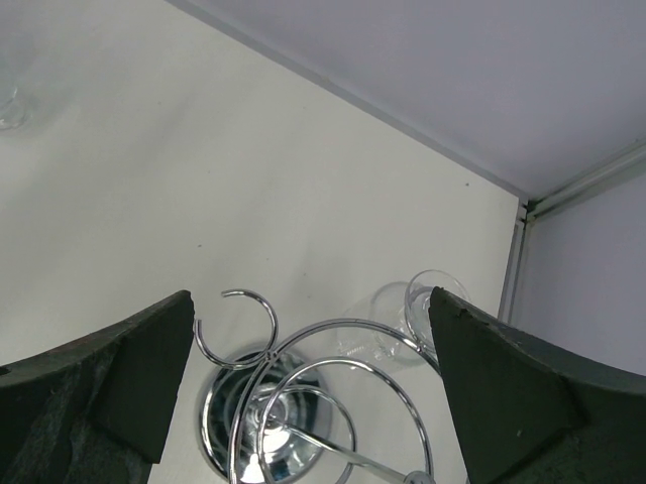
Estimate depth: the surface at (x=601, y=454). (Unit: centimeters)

6.1 cm

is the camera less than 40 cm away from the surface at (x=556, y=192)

nope

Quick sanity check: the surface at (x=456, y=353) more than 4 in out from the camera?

yep

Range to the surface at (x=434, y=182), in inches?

24.0 in

